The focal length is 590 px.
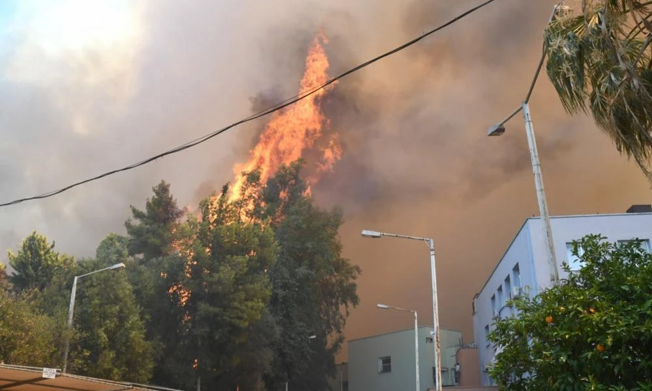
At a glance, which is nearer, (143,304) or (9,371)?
(9,371)

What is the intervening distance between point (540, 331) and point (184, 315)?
3564 cm

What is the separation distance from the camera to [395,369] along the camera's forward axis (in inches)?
2218

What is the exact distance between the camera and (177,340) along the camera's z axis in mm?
42312

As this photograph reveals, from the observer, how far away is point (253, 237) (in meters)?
44.9

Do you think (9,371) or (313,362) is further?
(313,362)

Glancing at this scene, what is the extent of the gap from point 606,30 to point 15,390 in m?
18.0

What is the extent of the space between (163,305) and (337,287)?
22993 millimetres

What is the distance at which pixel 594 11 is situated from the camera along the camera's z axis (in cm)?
976

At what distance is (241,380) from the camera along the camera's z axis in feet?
141

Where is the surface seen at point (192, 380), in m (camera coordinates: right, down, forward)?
(-9.21, 12.70, 40.59)

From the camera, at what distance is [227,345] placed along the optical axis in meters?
40.8

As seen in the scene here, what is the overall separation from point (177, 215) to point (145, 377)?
2570cm

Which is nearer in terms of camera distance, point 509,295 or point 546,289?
point 546,289

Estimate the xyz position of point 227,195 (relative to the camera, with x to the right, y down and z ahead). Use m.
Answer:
(-9.67, 0.03, 58.19)

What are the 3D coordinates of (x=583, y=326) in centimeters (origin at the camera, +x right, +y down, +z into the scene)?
(401, 205, 920)

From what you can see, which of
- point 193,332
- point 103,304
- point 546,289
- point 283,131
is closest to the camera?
point 546,289

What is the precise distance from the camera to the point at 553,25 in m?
10.3

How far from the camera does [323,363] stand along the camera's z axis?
5800 centimetres

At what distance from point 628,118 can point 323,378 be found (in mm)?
51881

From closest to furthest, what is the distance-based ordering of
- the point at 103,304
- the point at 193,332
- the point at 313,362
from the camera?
the point at 103,304 < the point at 193,332 < the point at 313,362

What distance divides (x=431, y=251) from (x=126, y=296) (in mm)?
19413

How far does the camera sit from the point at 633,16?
9547mm
